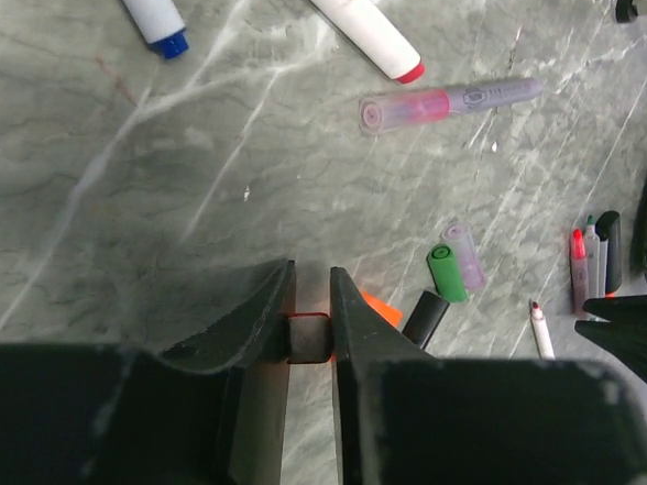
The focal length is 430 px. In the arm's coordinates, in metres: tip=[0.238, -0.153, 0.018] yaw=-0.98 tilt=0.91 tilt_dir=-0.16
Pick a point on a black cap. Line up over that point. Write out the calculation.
Black cap: at (610, 221)
Going straight down, the gripper lands at: (297, 267)
Offset right in the image ≈ 0.299 m
Offset up in the image ≈ -0.031 m (measured in the arm's xy plane; from this camera angle, the point appears above the landing spot)
Image right, in the arm's axes = (cos(yaw), sin(yaw)) = (cos(-0.98), sin(-0.98)) = (0.557, -0.830)
Image up, in the arm's axes = (-sin(yaw), cos(yaw)) = (0.830, 0.557)
Move = offset right × image right + offset up × image up = 0.299 × (0.557, -0.830) + (-0.031) × (0.830, 0.557) = (0.141, -0.265) m
Target = tip + move = (0.238, -0.153) + (0.141, -0.265) = (0.379, -0.418) m
Distance to move = √(0.141² + (-0.265)²) = 0.300 m
Lined up before moving (within 0.02 m)? 0.300 ≥ 0.02, so no
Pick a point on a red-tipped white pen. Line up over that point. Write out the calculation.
Red-tipped white pen: at (538, 322)
Going straight down, the gripper lands at: (297, 267)
Offset right in the image ≈ 0.211 m
Offset up in the image ≈ -0.093 m
Image right, in the arm's axes = (cos(yaw), sin(yaw)) = (cos(-0.98), sin(-0.98)) = (0.557, -0.830)
Image up, in the arm's axes = (-sin(yaw), cos(yaw)) = (0.830, 0.557)
Move = offset right × image right + offset up × image up = 0.211 × (0.557, -0.830) + (-0.093) × (0.830, 0.557) = (0.040, -0.227) m
Target = tip + move = (0.238, -0.153) + (0.040, -0.227) = (0.278, -0.380) m
Distance to move = √(0.040² + (-0.227)²) = 0.230 m
Lined up before moving (within 0.02 m)? 0.230 ≥ 0.02, so no
